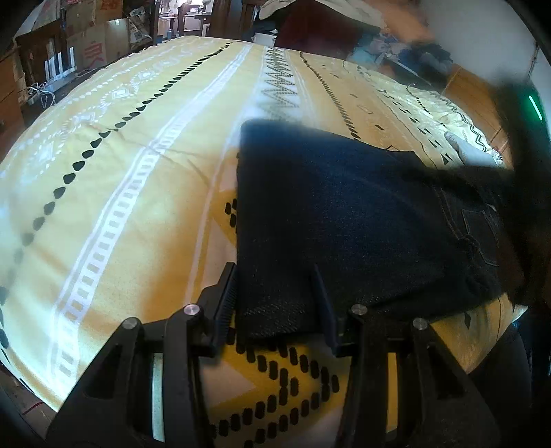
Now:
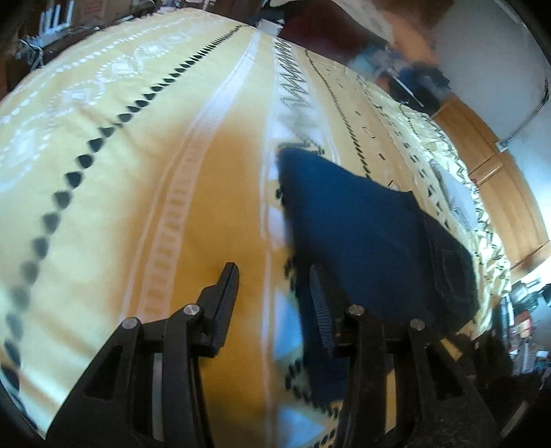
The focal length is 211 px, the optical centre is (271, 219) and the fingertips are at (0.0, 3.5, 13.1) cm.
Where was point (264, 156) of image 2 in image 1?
[230, 133]
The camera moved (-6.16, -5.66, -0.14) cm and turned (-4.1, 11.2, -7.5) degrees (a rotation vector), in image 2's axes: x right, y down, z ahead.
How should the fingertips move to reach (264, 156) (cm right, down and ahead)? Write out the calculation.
Same point in image 1: (230, 133)
Lens distortion: small
Corrected for the turn = (230, 133) rotated by (4.1, -11.2, 7.5) degrees = (197, 101)
Disparity in x = 197 - 264 = -67 px
Pixels from centre = 197 - 271 = -74 px
Depth = (focal length * move right - pixels from centre * move ahead) / disparity = (211 * (-6.16) - (-74) * (-0.14)) / (-67) = (-1299.76 - 10.36) / (-67) = -1310.12 / (-67) = 19.6 cm
Right of the camera ≈ -0.6 cm
Down from the camera ≈ -6.0 cm
Offset = (right, down, depth) - fingertips = (-0.6, -6.0, 19.6) - (0.0, 3.5, 13.1) = (-0.6, -9.5, 6.5) cm
Would the fingertips close on that exact spot? no
